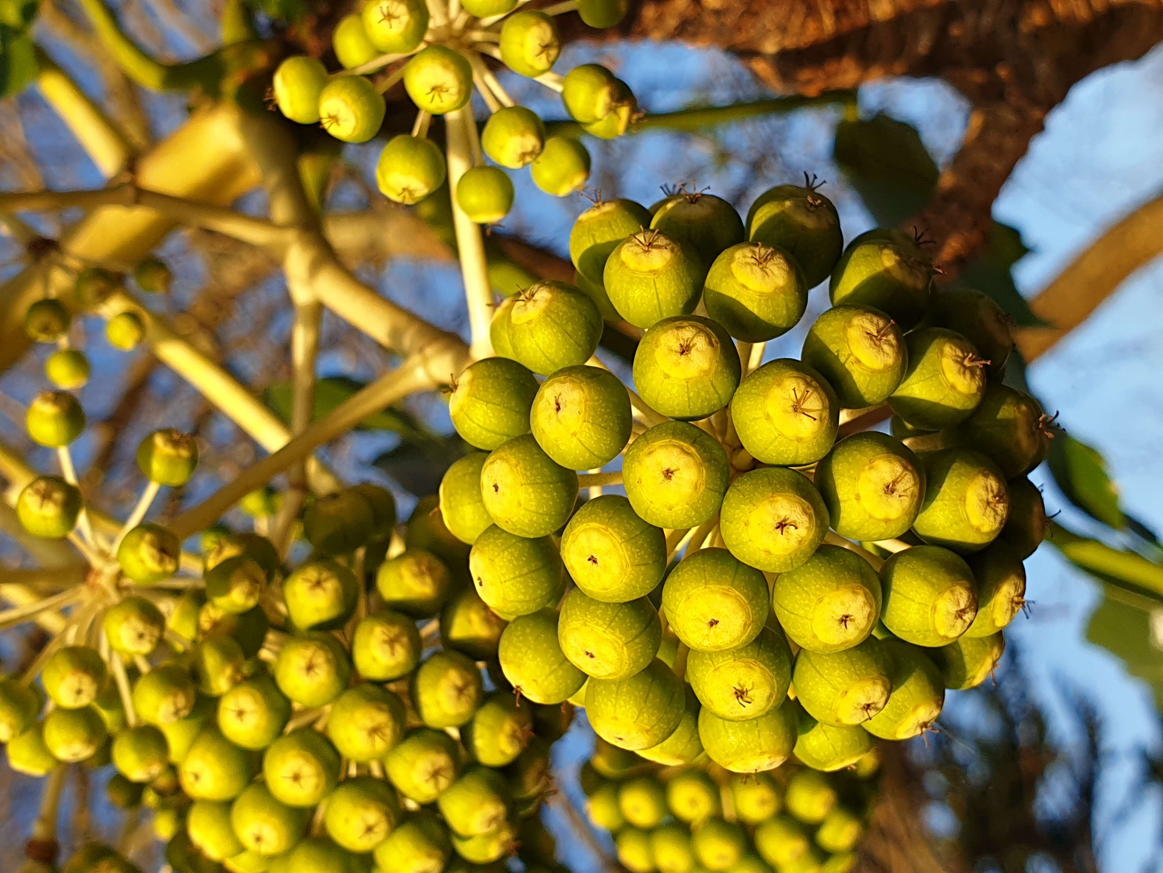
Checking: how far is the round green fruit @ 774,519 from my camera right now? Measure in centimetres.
9.8 centimetres.

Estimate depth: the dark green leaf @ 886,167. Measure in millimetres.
159 millimetres.

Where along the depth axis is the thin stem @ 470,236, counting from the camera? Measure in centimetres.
12.6 centimetres.

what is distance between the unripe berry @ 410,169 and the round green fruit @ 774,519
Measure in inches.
1.6 inches.

